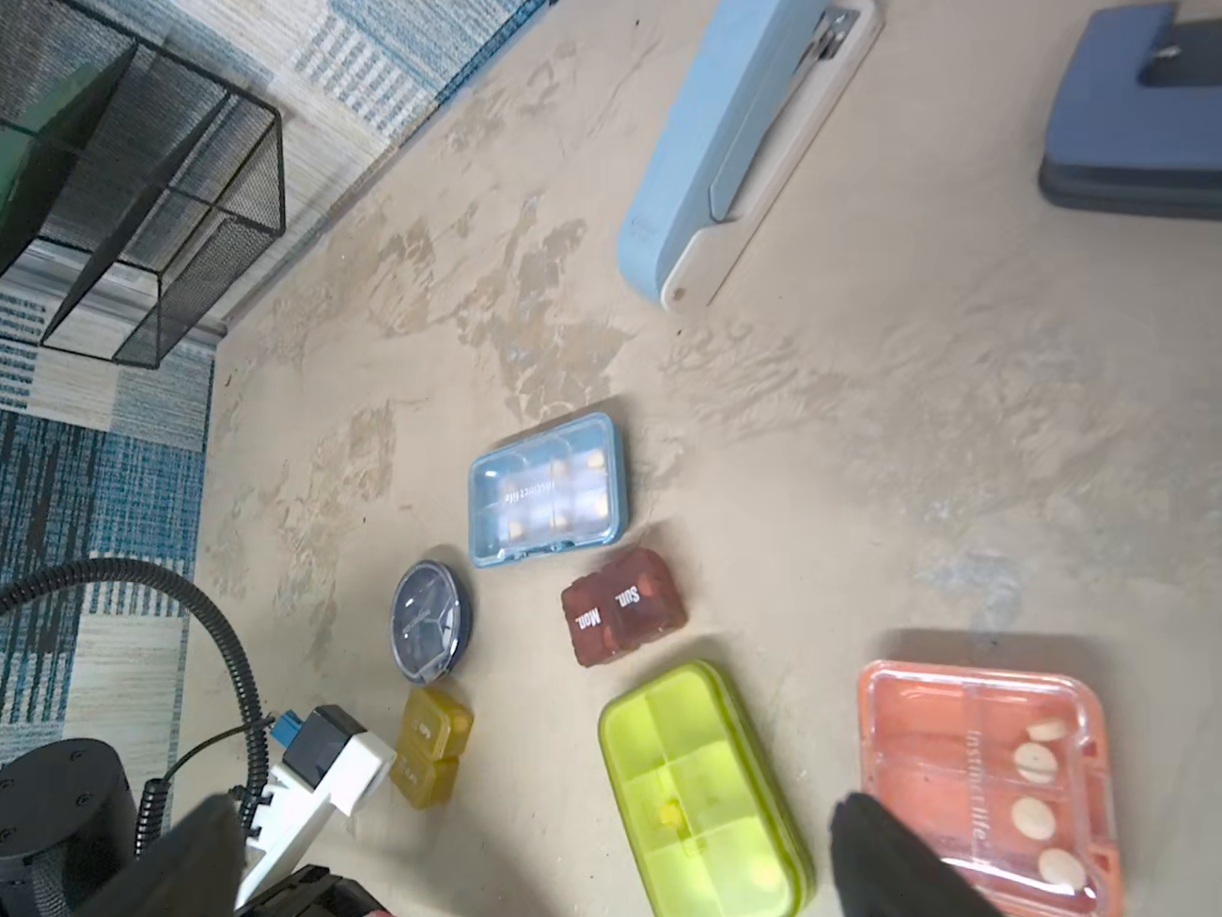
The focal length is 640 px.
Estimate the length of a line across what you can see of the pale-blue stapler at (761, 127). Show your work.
Physical size ≈ 6.7 cm
Edge pixels: (682, 88), (805, 150)
Size in pixels = √((805 − 682)² + (150 − 88)²) = 138 px
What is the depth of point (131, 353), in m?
0.708
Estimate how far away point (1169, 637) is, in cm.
20.0
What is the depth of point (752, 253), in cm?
32.5
